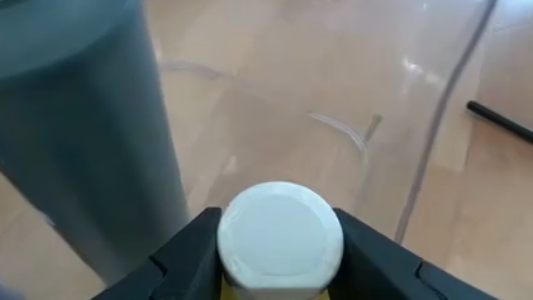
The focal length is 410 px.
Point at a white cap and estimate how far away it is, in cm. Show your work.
Location: (281, 239)
Endpoints: (228, 275), (337, 220)
Apparent size = sqrt((337 - 228)**2 + (275 - 220)**2) = 122 px
Real size ~ 2.6 cm
Depth = focal length * real size / apparent size = 410 * 2.6 / 122 = 8.7 cm
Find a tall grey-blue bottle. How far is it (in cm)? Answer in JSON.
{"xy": [33, 61], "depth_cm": 6.8}
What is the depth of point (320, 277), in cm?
8.0
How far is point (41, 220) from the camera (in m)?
0.202
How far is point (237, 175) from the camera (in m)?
0.218
